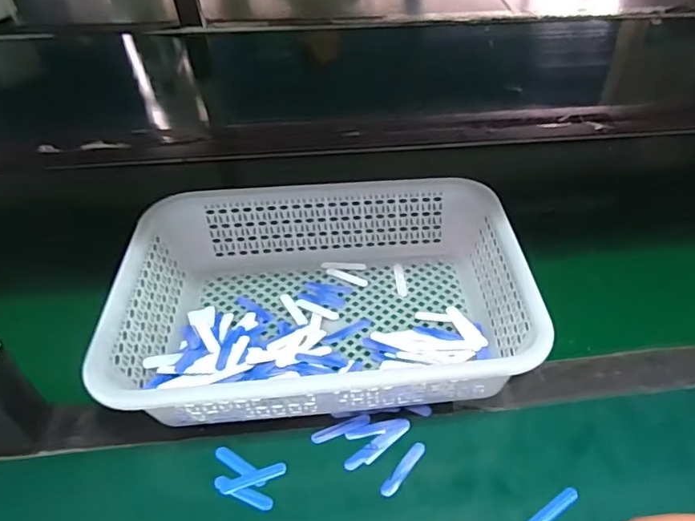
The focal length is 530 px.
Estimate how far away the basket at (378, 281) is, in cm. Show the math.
Edge pixels: (82, 361), (554, 325)
Physical size ~ 45.2 cm
Size in pixels = sqrt((554 - 82)**2 + (361 - 325)**2) = 473 px
Distance = focal length * physical size / size in pixels = 530 * 45.2 / 473 = 50.6 cm
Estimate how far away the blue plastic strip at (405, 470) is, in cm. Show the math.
Edge pixels: (423, 443), (383, 497)
Physical size ~ 5.4 cm
Size in pixels = sqrt((423 - 383)**2 + (497 - 443)**2) = 67 px
Distance = focal length * physical size / size in pixels = 530 * 5.4 / 67 = 42.7 cm
